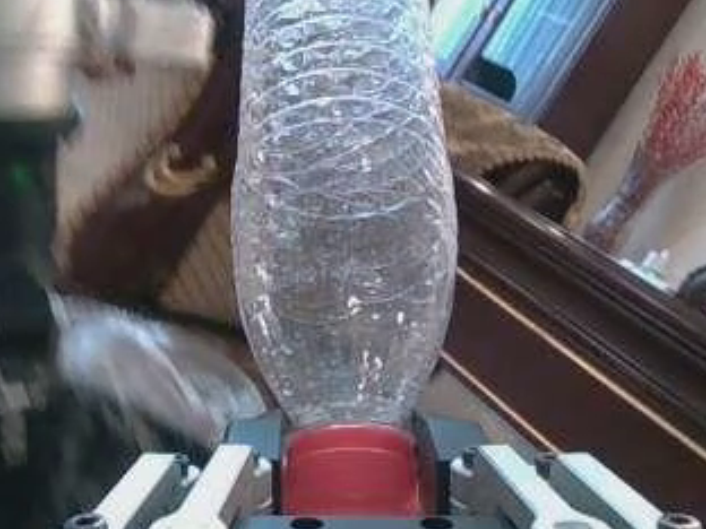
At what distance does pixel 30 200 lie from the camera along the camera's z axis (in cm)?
36.8

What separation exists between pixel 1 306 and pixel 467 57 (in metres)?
3.361

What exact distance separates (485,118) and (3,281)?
68.25 inches

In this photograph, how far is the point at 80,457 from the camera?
1.306 feet

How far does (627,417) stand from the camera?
0.908 meters

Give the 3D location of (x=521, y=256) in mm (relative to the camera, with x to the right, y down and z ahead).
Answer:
(192, -10, 1029)

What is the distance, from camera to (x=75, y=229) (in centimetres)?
134.4

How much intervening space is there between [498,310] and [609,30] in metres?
2.476

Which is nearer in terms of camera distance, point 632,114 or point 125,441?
point 125,441

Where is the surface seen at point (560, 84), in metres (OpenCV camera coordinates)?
(0.742, -0.651, 3.212)

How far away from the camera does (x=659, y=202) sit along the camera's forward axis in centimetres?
325.8

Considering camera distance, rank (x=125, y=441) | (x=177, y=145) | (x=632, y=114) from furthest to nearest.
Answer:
(x=632, y=114) → (x=177, y=145) → (x=125, y=441)

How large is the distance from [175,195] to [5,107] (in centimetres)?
105.8

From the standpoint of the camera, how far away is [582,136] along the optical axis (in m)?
3.409

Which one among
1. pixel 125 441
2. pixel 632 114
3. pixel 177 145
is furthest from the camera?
pixel 632 114

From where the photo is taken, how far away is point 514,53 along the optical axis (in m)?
3.454

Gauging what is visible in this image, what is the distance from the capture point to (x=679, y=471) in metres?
0.864

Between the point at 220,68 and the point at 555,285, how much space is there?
0.636 meters

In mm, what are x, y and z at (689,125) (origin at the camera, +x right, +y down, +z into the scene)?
(1168, -488, 3131)

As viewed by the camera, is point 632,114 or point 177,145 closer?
point 177,145

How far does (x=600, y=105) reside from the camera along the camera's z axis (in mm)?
3390

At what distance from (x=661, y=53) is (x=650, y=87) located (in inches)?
5.45
